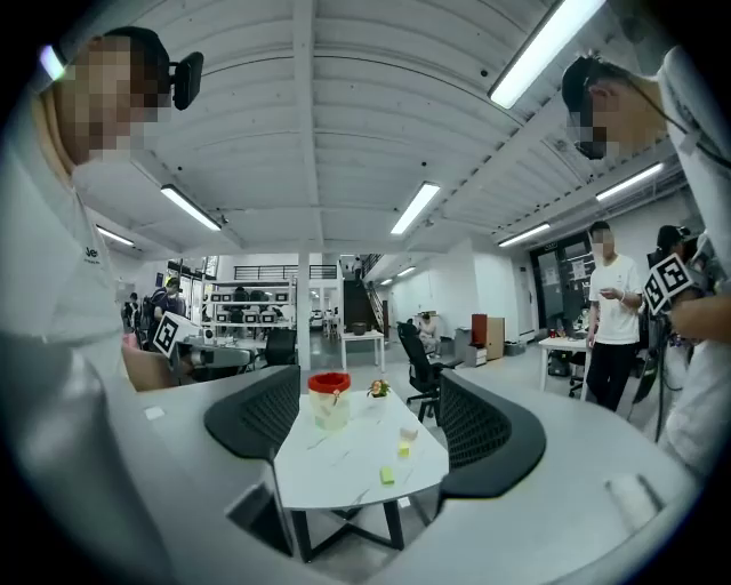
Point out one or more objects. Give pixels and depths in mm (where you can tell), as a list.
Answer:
- container (329, 399): 598 mm
- blocks (386, 473)
- table (344, 464)

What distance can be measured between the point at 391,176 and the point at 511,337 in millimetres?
4439

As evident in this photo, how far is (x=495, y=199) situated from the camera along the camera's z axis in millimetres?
2335

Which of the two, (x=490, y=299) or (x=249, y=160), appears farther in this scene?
(x=490, y=299)

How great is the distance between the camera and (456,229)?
346.3 cm

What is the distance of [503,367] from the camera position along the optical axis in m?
2.54

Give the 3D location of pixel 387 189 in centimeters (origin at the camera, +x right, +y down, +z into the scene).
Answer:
(30.9, -137.5, 227.7)

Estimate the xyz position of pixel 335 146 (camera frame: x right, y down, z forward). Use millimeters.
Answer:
(-328, -1464, 1525)

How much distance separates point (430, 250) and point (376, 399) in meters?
4.23

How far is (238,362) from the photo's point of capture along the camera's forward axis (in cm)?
22.4

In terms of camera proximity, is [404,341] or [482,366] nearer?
[404,341]

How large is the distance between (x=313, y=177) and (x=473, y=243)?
3.65 m

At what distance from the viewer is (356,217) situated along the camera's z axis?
3.05 m

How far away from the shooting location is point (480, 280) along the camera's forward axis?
3.49 m

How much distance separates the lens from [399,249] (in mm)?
4222

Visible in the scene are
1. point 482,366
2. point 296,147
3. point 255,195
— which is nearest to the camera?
point 296,147

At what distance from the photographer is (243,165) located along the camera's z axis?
1.54 m

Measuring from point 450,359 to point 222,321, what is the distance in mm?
5105
